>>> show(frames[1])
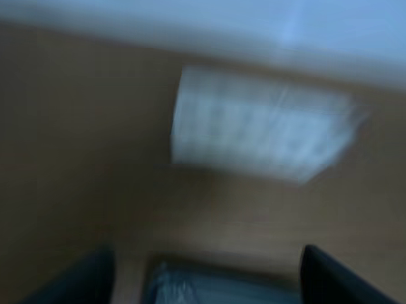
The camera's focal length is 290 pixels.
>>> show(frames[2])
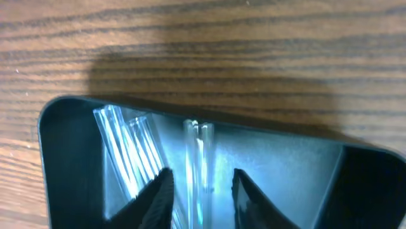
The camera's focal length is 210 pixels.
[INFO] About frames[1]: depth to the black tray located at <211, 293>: 33.6 cm
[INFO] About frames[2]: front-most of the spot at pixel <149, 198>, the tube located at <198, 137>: the spot at pixel <149, 198>
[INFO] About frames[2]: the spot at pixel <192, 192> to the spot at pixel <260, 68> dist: 10.1 cm
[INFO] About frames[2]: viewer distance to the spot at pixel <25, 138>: 16.5 cm
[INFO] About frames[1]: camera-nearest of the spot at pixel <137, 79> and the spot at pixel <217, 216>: the spot at pixel <217, 216>
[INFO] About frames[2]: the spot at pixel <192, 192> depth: 15.6 cm
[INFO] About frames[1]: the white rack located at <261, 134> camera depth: 41.9 cm
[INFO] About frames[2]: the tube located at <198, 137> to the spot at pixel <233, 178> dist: 3.9 cm
